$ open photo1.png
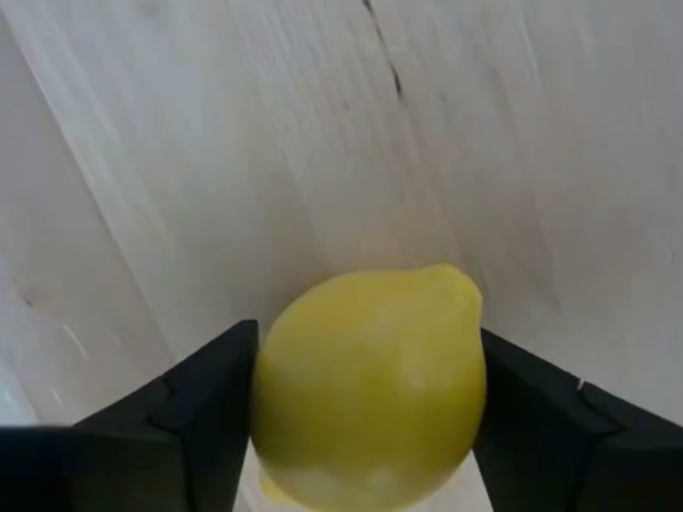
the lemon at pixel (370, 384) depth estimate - 69 mm
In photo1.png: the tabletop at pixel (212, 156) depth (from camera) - 94 mm
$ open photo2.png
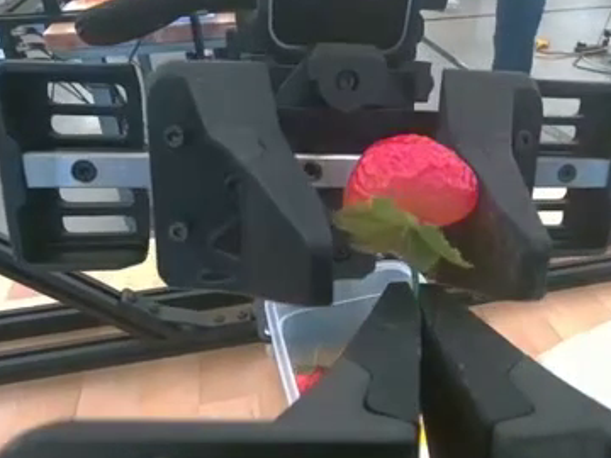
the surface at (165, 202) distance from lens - 145 mm
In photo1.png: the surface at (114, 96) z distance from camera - 92 mm
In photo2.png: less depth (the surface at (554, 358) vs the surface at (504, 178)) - The surface at (504, 178)
